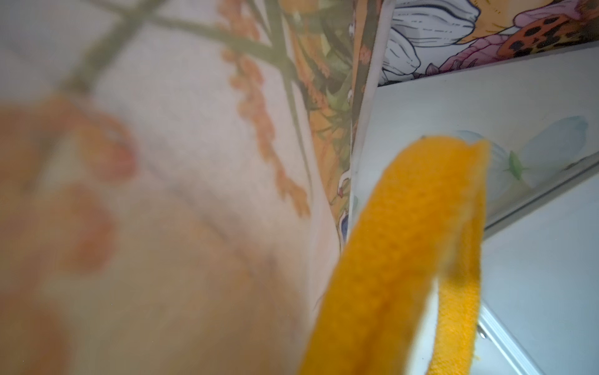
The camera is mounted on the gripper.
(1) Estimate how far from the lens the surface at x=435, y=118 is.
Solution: Around 283 millimeters.
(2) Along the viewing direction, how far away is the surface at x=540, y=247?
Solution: Around 210 millimeters.
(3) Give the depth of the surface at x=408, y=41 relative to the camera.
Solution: Around 252 millimeters.
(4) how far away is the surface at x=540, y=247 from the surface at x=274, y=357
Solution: Around 292 millimeters.
